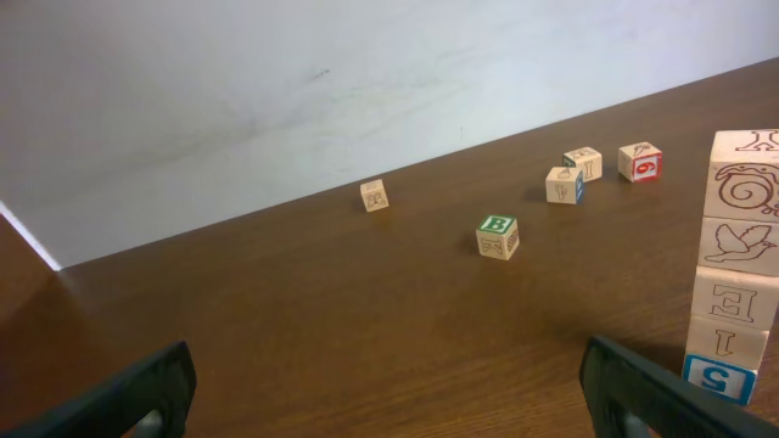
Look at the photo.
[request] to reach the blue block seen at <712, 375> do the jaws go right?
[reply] Yes
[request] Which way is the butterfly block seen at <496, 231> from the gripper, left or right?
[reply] Right
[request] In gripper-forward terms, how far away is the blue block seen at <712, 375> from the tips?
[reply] 9.0 cm
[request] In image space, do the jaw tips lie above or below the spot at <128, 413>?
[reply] Above
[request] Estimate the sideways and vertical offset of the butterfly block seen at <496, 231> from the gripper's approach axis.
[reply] Right 9.9 cm / down 10.1 cm
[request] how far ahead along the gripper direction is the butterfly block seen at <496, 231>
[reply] 25.8 cm
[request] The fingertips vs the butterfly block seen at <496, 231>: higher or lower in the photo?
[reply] Lower
